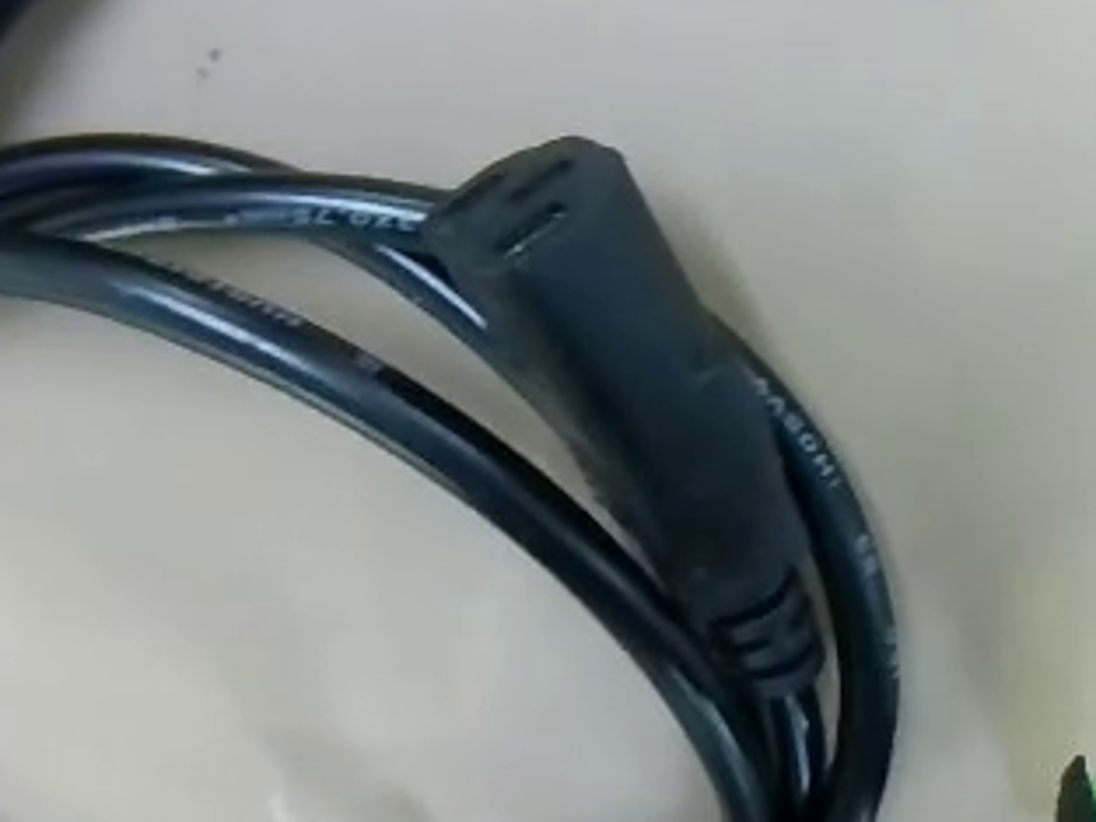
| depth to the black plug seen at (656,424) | 105 millimeters |
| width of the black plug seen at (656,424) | 17 millimeters |
